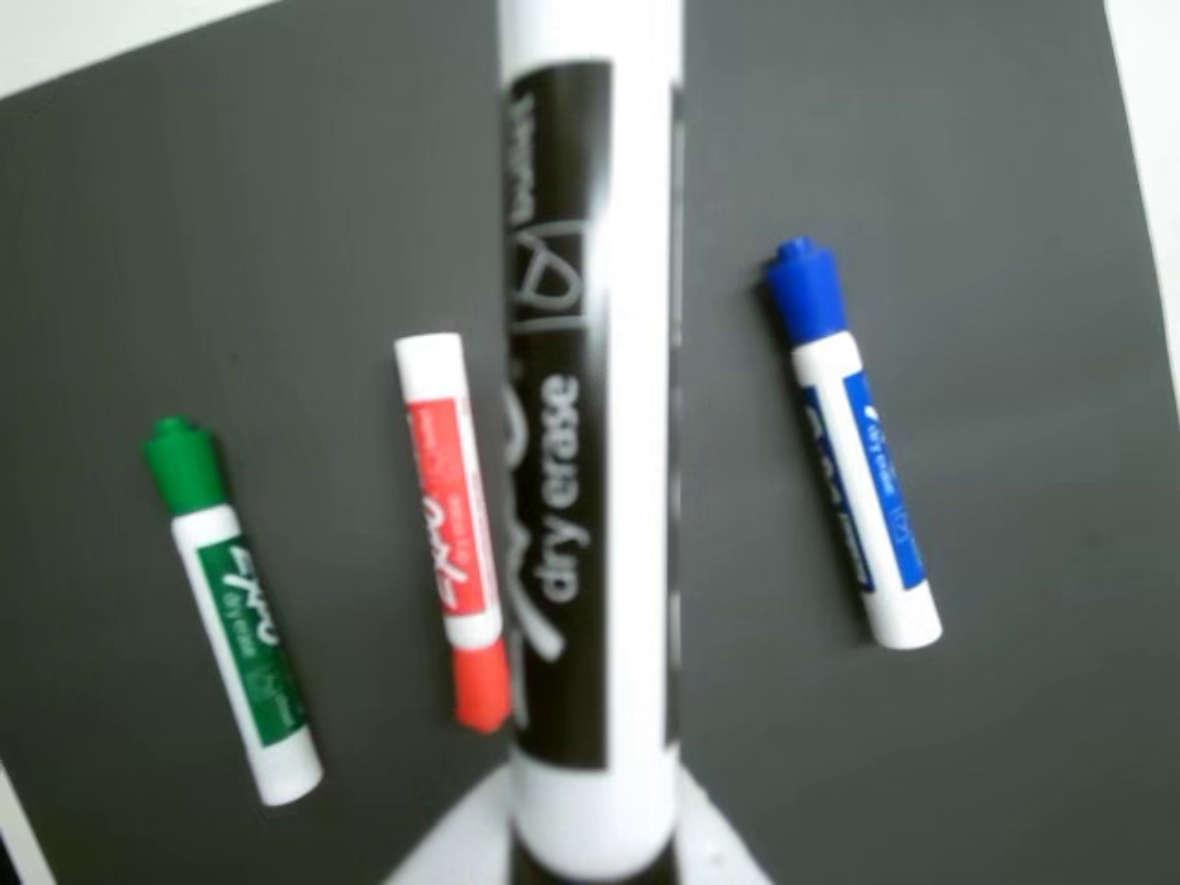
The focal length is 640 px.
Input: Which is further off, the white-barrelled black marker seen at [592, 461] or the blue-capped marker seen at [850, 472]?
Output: blue-capped marker
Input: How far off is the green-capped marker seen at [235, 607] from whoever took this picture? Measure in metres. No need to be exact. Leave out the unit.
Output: 0.19
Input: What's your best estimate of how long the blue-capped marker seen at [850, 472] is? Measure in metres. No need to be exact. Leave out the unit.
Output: 0.12
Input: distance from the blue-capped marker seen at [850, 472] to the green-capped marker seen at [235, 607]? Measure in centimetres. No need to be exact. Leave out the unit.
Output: 19
